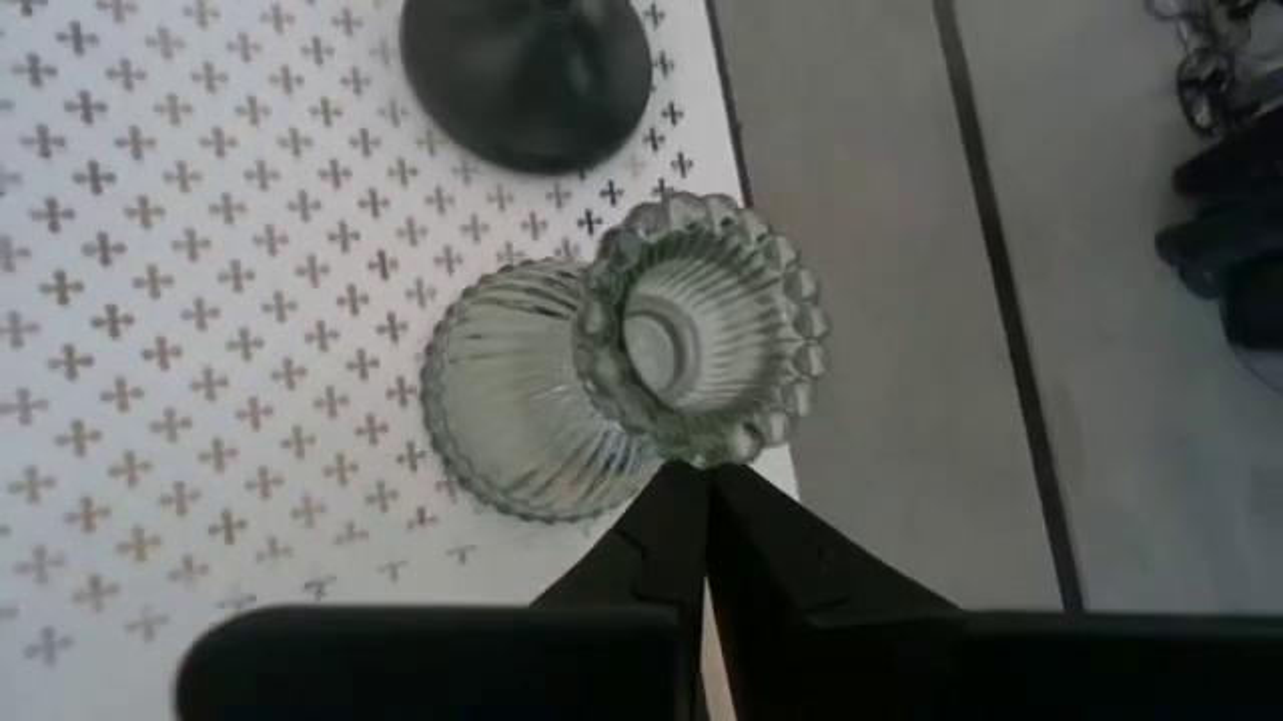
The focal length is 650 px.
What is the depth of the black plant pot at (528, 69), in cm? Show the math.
Actual size ~ 6.3 cm
Opposite edges: (413, 87), (650, 87)
Size in pixels = 650 - 413 = 237 px
Depth = focal length * actual size / size in pixels = 650 * 6.3 / 237 = 17.3 cm
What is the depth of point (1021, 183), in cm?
161.2
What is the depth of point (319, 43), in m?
0.16
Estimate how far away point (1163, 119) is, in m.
1.87
